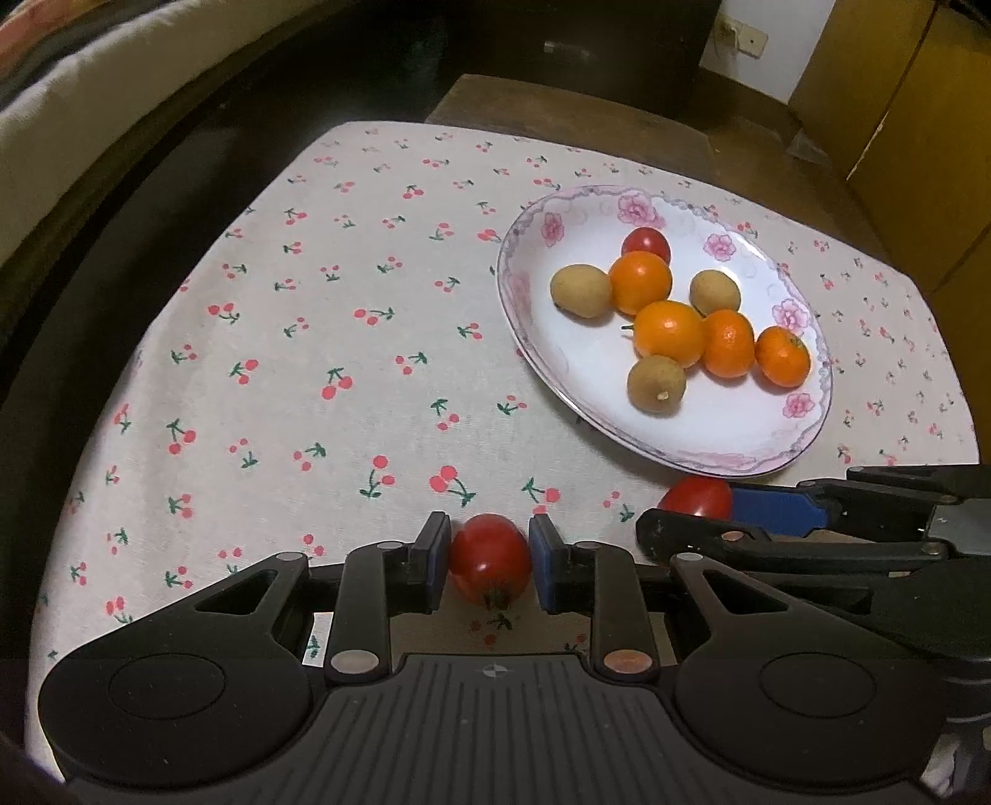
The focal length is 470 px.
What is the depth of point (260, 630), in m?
0.06
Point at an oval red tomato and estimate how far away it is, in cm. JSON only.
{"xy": [490, 555], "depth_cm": 13.6}
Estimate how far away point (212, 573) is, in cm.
15.0
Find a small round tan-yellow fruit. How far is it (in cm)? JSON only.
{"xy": [580, 289], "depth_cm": 20.8}
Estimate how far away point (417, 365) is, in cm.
20.8
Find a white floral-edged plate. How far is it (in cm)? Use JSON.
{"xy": [741, 428], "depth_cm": 20.5}
